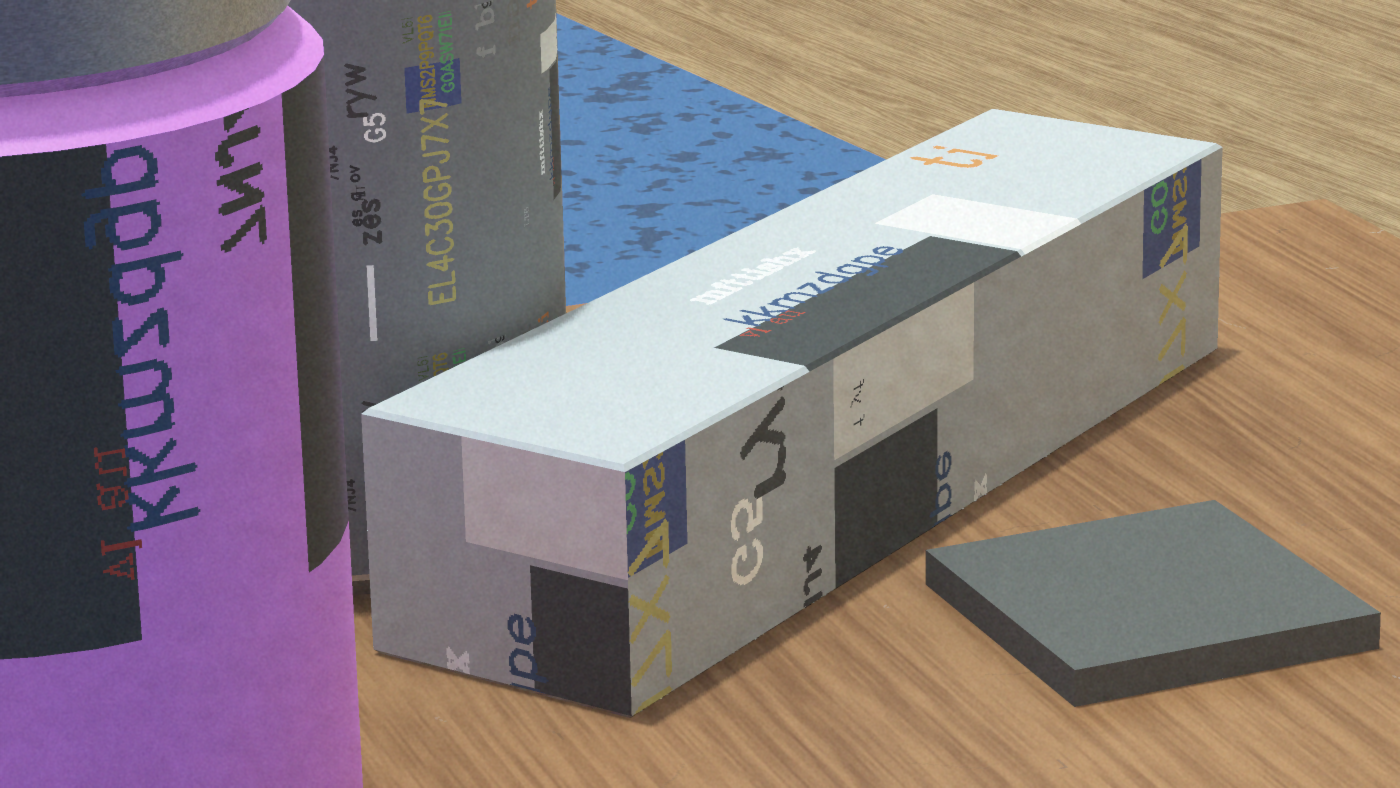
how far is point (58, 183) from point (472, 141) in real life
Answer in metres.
roughly 0.182 metres
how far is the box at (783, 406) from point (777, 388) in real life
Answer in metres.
roughly 0.004 metres
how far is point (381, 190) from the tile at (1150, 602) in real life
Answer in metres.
roughly 0.131 metres
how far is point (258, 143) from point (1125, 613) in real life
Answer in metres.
roughly 0.200 metres
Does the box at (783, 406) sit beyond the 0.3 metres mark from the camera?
yes
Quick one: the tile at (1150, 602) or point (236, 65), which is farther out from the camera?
the tile at (1150, 602)
